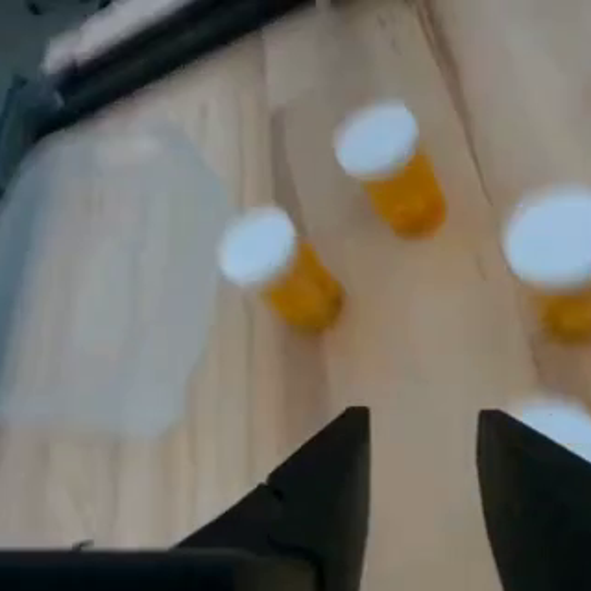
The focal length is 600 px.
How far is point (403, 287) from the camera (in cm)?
34.7
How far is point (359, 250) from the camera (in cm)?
37.3
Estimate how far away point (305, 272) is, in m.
0.320
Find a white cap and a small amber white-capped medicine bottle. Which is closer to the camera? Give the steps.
White cap: at (562, 241), depth ≈ 24.3 cm
Small amber white-capped medicine bottle: at (270, 265), depth ≈ 30.4 cm
Depths: 24.3 < 30.4
Closer: white cap
